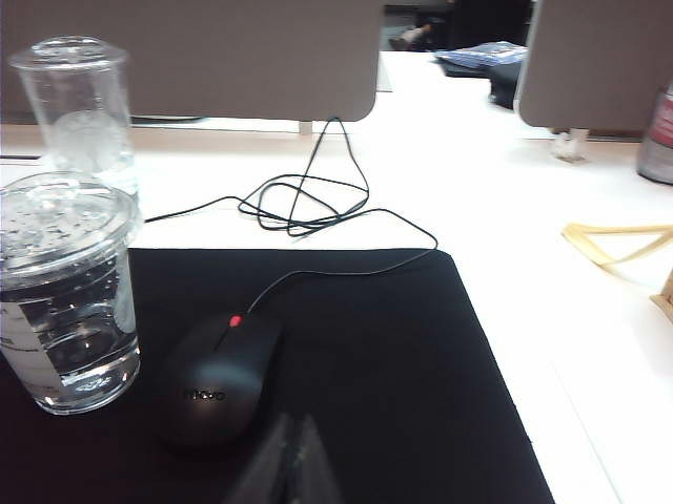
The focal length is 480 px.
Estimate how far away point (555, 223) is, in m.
0.488
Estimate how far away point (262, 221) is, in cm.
47.3
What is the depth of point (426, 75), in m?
1.074
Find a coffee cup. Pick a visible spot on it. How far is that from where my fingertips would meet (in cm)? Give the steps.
Where the fingertips would meet: pixel (297, 436), depth: about 9.6 cm
Coffee cup: pixel (64, 294), depth: about 22.3 cm
Forward = object depth - fingertip depth = 22.3 - 9.6 = 12.7 cm
Right of the fingertips: about -12.0 cm
Down from the fingertips: about -1.7 cm
Total distance = sqrt(forward^2 + right^2 + down^2) = sqrt(12.7^2 + (-12.0)^2 + (-1.7)^2) = 17.6 cm
